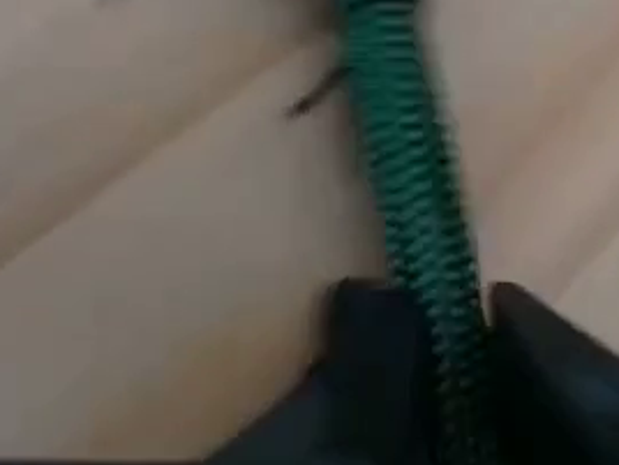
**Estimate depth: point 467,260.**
About 3.6in

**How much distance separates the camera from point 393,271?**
About 3.7in

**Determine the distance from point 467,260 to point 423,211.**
About 0.3in

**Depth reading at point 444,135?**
About 3.7in

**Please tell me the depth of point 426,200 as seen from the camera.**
About 3.6in

